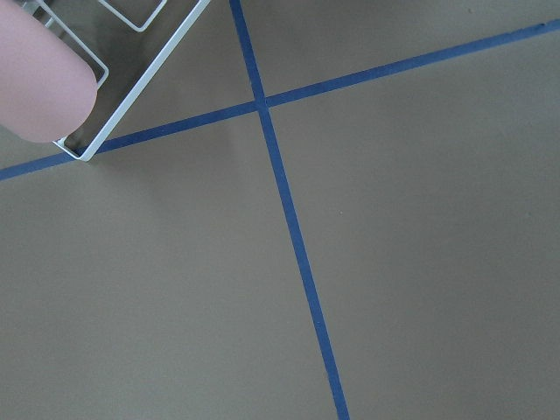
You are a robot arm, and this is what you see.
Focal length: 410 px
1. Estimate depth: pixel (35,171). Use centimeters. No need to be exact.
42
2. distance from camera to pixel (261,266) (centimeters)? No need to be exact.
40
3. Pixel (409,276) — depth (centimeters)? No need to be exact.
40
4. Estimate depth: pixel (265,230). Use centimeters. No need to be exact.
40
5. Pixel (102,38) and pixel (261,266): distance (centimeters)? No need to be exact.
28
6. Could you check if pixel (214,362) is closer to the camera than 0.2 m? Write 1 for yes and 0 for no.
0
